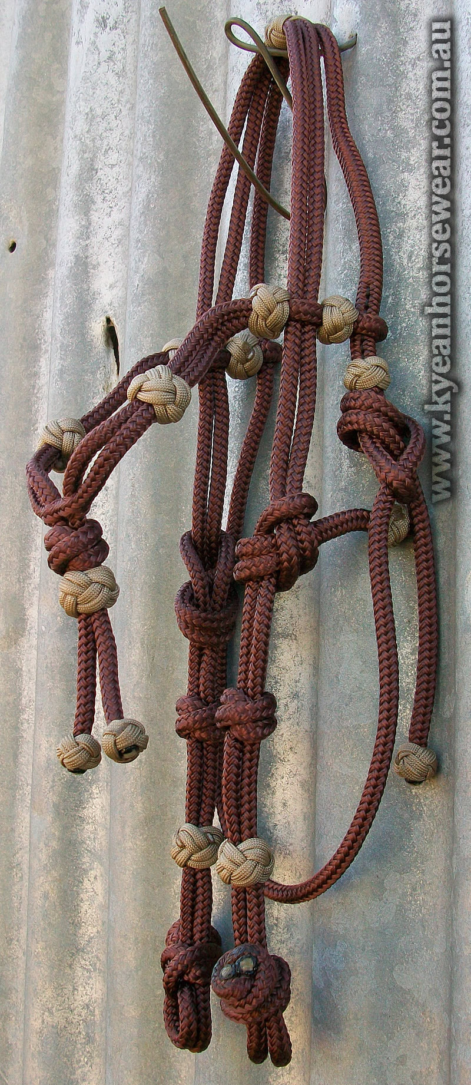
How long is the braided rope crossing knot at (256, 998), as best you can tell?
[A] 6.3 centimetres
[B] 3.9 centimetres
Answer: [A] 6.3 centimetres
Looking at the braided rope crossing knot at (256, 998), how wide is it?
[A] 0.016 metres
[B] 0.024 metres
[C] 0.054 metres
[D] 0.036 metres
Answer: [D] 0.036 metres
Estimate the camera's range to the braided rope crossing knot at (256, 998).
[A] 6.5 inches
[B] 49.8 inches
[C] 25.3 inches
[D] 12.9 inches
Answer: [C] 25.3 inches
